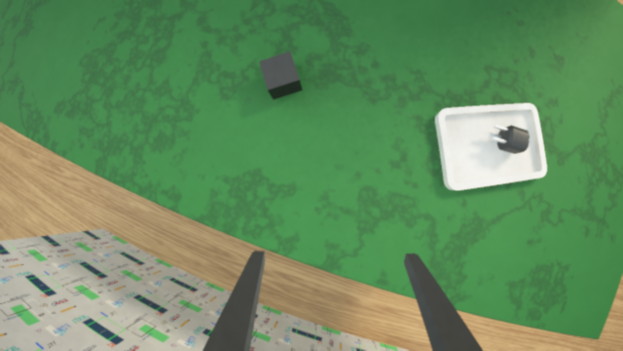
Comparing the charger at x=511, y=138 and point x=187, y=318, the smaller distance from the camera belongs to the charger at x=511, y=138.
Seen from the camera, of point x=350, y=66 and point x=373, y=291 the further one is point x=373, y=291.
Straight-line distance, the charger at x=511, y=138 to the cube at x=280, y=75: 23 centimeters.
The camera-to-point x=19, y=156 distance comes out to 111 centimeters.
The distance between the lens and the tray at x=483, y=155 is 30 centimeters.
